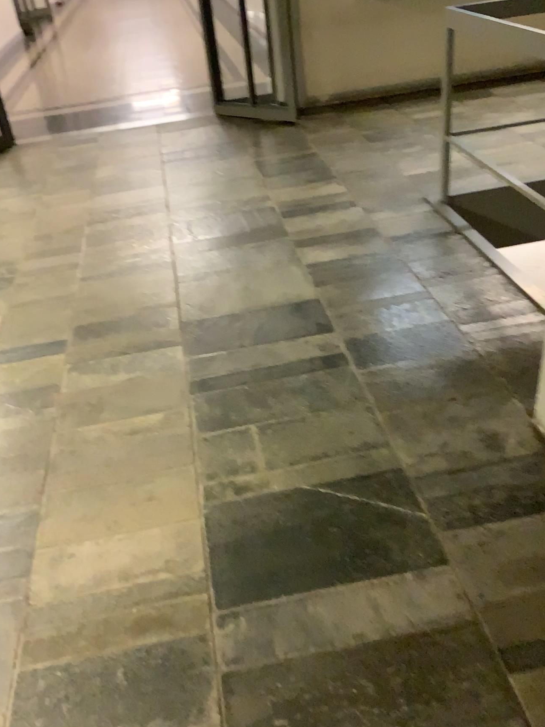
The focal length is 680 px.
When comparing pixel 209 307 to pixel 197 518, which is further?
pixel 209 307

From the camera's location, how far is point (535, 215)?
142 inches

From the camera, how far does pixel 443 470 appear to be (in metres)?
1.91

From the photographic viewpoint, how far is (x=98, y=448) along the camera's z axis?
7.04ft

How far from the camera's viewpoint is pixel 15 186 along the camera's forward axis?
14.9ft

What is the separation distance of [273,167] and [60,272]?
1663 mm

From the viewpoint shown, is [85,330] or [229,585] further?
[85,330]

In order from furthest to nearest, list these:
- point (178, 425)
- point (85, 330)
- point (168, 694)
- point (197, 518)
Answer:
point (85, 330) > point (178, 425) > point (197, 518) > point (168, 694)

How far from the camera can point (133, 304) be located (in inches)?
115

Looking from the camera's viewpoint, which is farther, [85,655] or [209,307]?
[209,307]

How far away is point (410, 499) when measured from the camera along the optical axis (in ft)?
6.01

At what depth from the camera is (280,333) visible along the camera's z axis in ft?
8.57

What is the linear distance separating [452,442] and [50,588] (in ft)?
3.86

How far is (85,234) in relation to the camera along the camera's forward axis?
3.66 m

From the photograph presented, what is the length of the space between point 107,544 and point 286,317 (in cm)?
122

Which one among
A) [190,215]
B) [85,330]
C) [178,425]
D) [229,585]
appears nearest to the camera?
[229,585]

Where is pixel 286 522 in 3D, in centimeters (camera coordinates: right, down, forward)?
(4, 42, 182)

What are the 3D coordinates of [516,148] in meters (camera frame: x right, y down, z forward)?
(1.50, -1.33, 4.19)

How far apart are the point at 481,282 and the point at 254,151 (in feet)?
7.80

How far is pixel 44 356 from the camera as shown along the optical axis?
2.66 meters

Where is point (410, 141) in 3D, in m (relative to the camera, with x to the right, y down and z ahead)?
(0.91, -1.46, 4.48)

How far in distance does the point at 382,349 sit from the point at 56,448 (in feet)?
3.84

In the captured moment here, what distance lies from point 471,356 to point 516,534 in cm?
80
